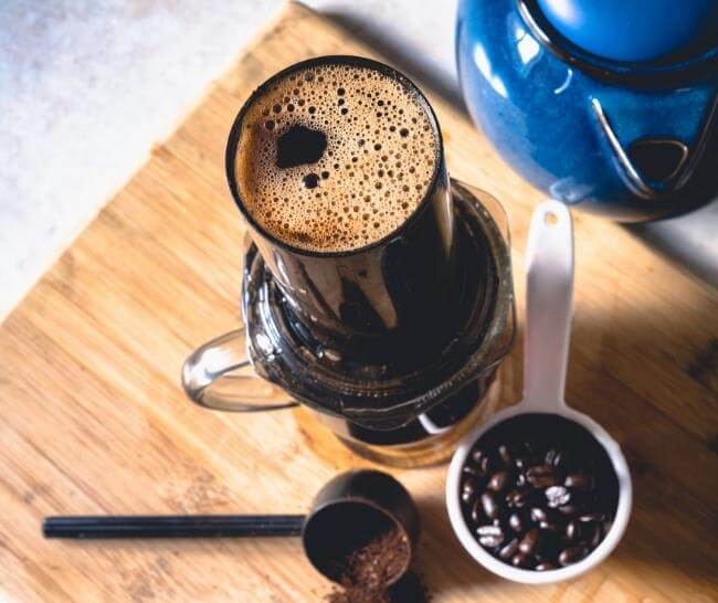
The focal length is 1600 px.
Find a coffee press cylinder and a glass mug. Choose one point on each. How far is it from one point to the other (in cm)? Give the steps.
Coffee press cylinder: at (376, 273), depth ≈ 48.8 cm
Glass mug: at (371, 318), depth ≈ 51.3 cm
Gap across the image ≈ 1.4 cm
Depth gap = 51.3 − 48.8 = 2.5 cm
Straight-line distance = √(gap across the image² + depth gap²) = √(1.4² + 2.5²) = 2.9 cm
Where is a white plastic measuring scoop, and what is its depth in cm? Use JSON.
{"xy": [546, 387], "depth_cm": 60.7}
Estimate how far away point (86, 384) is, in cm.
64.6
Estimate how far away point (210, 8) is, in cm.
77.3
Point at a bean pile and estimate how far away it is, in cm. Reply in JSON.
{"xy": [538, 492], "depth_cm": 59.5}
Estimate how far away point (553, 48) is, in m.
0.547
